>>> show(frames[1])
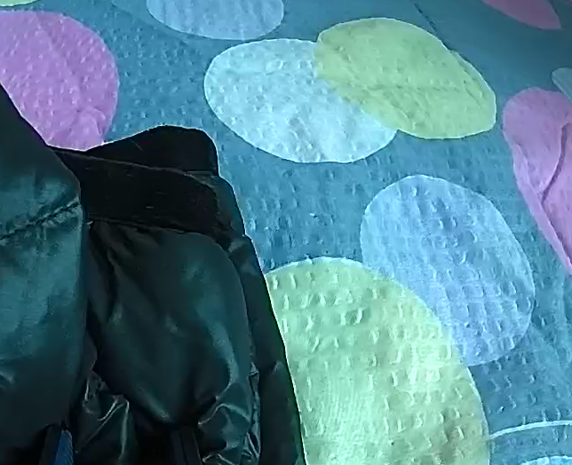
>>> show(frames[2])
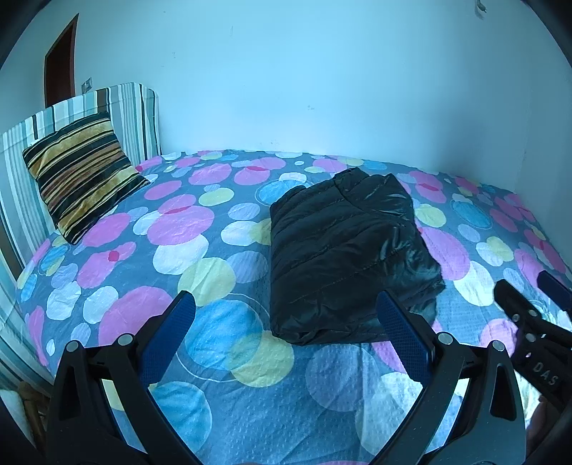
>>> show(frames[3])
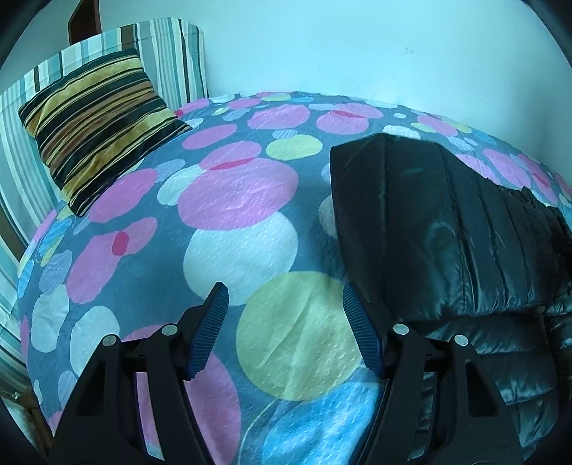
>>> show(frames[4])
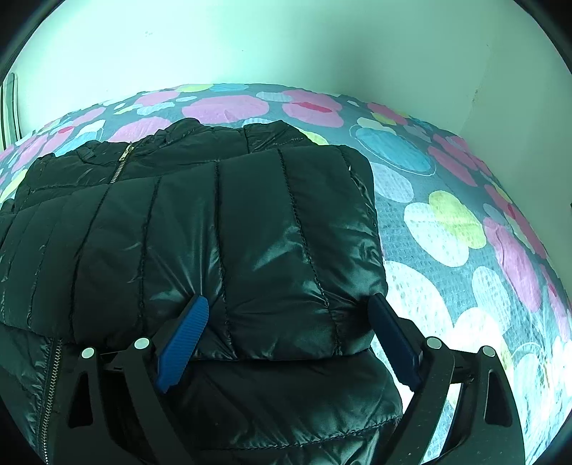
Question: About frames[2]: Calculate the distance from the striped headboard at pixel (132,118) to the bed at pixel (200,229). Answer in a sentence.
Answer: Measured point to point, the striped headboard at pixel (132,118) and the bed at pixel (200,229) are 75.5 centimetres apart.

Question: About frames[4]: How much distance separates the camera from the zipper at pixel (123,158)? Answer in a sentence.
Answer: The depth of the zipper at pixel (123,158) is 16.8 centimetres.

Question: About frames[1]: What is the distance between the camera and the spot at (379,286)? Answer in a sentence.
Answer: As far as I can tell, the spot at (379,286) is 18.0 centimetres from the camera.

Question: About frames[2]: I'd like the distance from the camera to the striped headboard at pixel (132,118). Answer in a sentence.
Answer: The striped headboard at pixel (132,118) appears at a camera distance of 71.0 centimetres.

